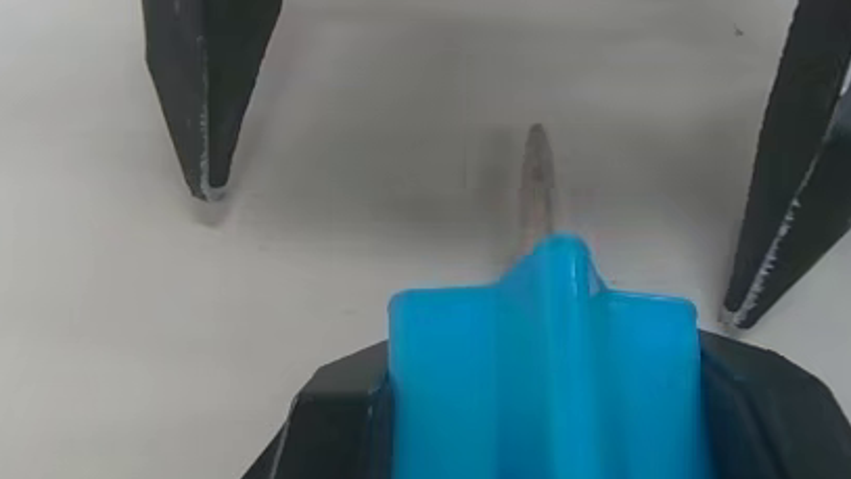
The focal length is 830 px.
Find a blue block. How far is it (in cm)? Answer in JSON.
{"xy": [553, 465], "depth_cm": 6.9}
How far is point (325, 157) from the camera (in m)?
0.118
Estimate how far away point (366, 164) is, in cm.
11.8
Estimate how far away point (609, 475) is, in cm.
7.0
